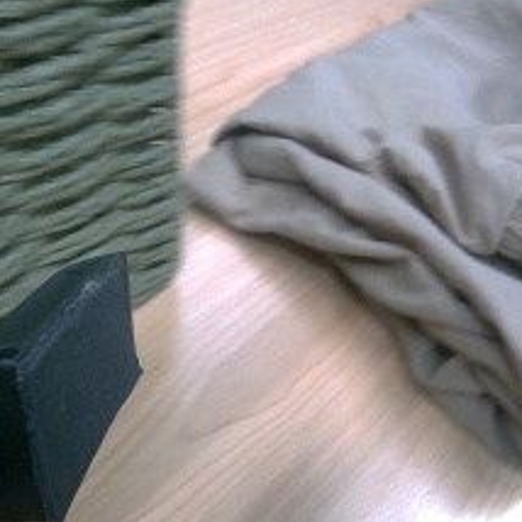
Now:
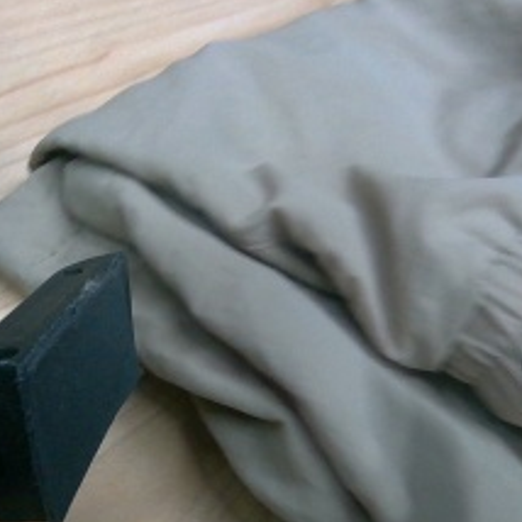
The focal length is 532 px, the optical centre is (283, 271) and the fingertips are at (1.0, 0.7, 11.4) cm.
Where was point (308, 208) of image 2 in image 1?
[402, 148]
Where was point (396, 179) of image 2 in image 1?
[456, 130]
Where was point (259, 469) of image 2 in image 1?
[392, 292]
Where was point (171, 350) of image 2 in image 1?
[332, 232]
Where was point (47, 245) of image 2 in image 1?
[232, 189]
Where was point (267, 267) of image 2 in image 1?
[381, 184]
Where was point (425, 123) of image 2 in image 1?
[470, 101]
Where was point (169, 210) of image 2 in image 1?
[317, 155]
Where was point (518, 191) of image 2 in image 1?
out of view
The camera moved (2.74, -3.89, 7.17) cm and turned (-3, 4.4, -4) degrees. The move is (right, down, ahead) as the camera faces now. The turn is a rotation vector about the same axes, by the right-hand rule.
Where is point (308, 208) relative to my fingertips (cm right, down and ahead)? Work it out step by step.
In image 1: (402, 148)
Lens distortion: small
With the camera's turn undone = (402, 148) rotated by (3, -4.4, 4) degrees = (370, 128)
Parallax in y = 128 - 208 = -80 px
Pixels from centre = 128 - 271 = -143 px
Depth = (focal length * move down - pixels from centre * move ahead) / parallax = (532 * (-3.89) - (-143) * 7.17) / (-80) = (-2069.48 - (-1025.31)) / (-80) = -1044.17 / (-80) = 13.1 cm
Right of the camera = (x - centre x) * depth / focal length = (308 - 283) * 13.1 / 532 = 0.6 cm
Down from the camera = (y - centre y) * depth / focal length = (208 - 271) * 13.1 / 532 = -1.6 cm
From the fingertips = (right, down, depth) - fingertips = (0.6, -1.6, 13.1) - (1.0, 0.7, 11.4) = (-0.4, -2.3, 1.7) cm
Between the fingers? no
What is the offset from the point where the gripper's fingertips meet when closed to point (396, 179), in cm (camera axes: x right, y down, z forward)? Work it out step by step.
In image 1: (456, 130)
Lens distortion: small
With the camera's turn undone = (456, 130) rotated by (3, -4.4, 4) degrees = (424, 114)
Parallax in y = 114 - 179 = -65 px
Pixels from centre = 114 - 271 = -157 px
Depth = (focal length * move down - pixels from centre * move ahead) / parallax = (532 * (-3.89) - (-157) * 7.17) / (-65) = (-2069.48 - (-1125.69)) / (-65) = -943.79 / (-65) = 14.5 cm
Right of the camera = (x - centre x) * depth / focal length = (396 - 283) * 14.5 / 532 = 3.1 cm
Down from the camera = (y - centre y) * depth / focal length = (179 - 271) * 14.5 / 532 = -2.5 cm
From the fingertips = (right, down, depth) - fingertips = (3.1, -2.5, 14.5) - (1.0, 0.7, 11.4) = (2.1, -3.2, 3.1) cm
Between the fingers? no
